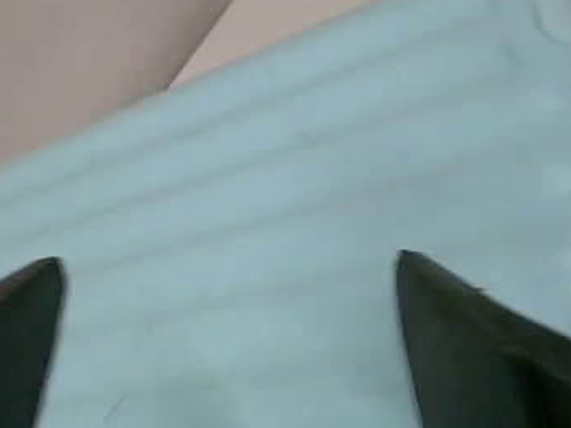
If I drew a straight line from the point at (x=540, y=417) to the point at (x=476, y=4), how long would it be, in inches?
about 7.8 in
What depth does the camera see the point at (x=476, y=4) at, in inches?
about 9.5 in
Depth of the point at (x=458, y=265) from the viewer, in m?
about 0.210 m
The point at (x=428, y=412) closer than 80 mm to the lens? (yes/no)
no
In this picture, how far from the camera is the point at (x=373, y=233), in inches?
about 9.1 in
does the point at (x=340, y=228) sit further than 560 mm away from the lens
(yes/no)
no
